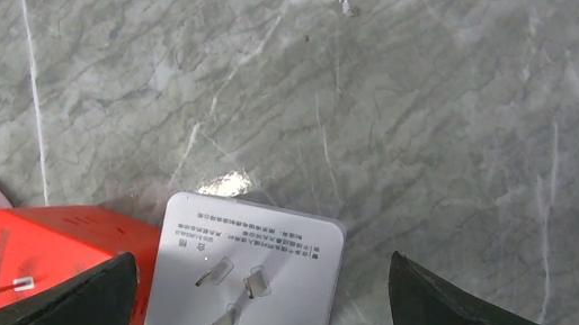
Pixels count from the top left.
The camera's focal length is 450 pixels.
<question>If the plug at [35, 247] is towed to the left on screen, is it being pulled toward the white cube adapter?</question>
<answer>No.</answer>
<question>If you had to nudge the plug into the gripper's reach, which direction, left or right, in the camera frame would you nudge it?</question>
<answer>Right.</answer>
